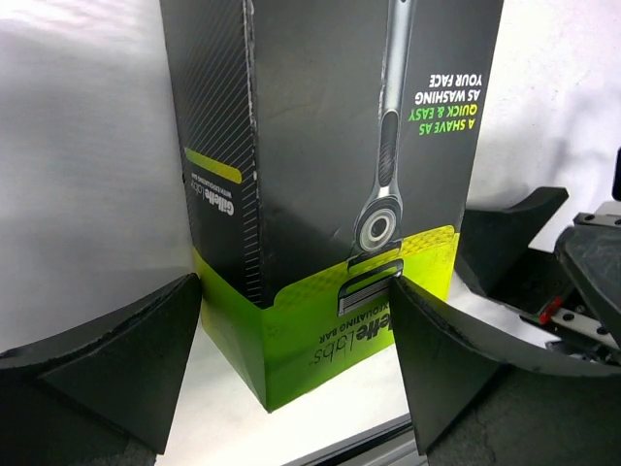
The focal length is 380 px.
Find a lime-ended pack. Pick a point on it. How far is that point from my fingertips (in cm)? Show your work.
Where the fingertips would meet: pixel (295, 281), depth ≈ 14.9 cm
Lime-ended pack: pixel (328, 114), depth ≈ 9.9 cm
Ahead = object depth - fingertip depth = 9.9 - 14.9 = -5.0 cm
Right of the fingertips ≈ 1.0 cm
Down from the fingertips ≈ -4.9 cm
Straight-line distance = sqrt(ahead^2 + right^2 + down^2) = sqrt((-5.0)^2 + 1.0^2 + (-4.9)^2) = 7.1 cm
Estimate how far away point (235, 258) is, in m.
0.11
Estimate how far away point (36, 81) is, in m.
0.10
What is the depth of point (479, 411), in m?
0.07
